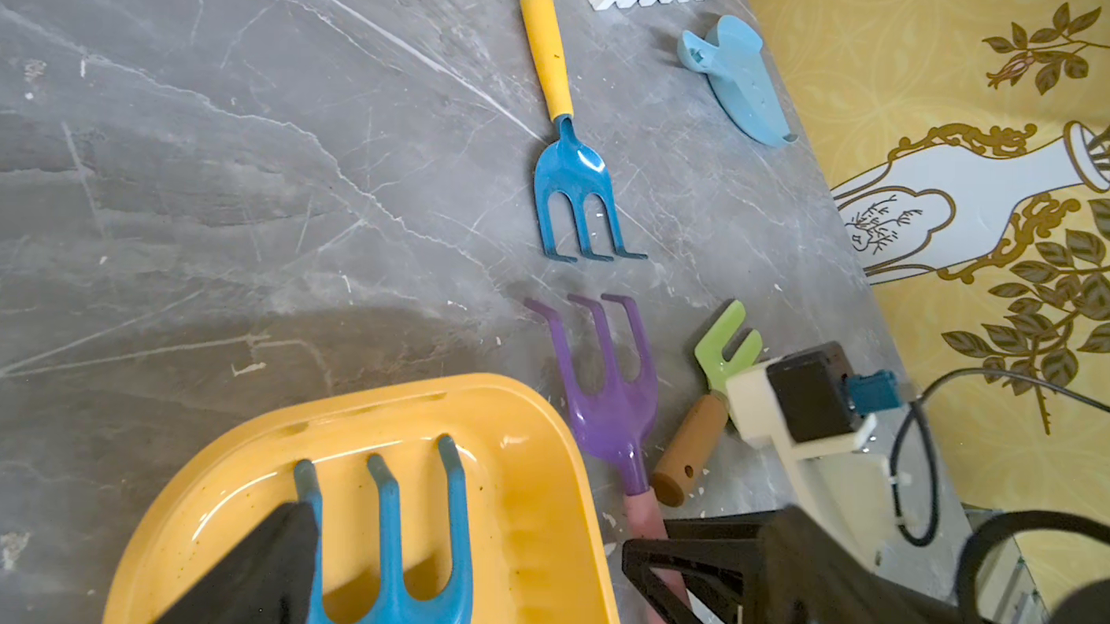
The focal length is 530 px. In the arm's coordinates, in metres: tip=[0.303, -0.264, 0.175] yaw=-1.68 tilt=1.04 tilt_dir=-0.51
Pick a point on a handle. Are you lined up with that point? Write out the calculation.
Handle: pixel (538, 11)
Going straight down, the gripper lands at: (324, 522)
Gap right in the picture ≈ 0.108 m
Gap up in the picture ≈ 0.322 m
Picture right, in the arm's axes = (cos(yaw), sin(yaw)) = (cos(-1.68), sin(-1.68)) = (-0.109, -0.994)
Picture up, in the arm's axes = (-sin(yaw), cos(yaw)) = (0.994, -0.109)
Move = gap right × picture right + gap up × picture up = 0.108 × (-0.109, -0.994) + 0.322 × (0.994, -0.109) = (0.308, -0.142) m
New position = tip + move = (0.303, -0.264) + (0.308, -0.142) = (0.611, -0.406) m
Length of the move = √(0.308² + (-0.142)²) = 0.339 m
Lined up (within 0.02 m)? 0.339 ≥ 0.02, so no
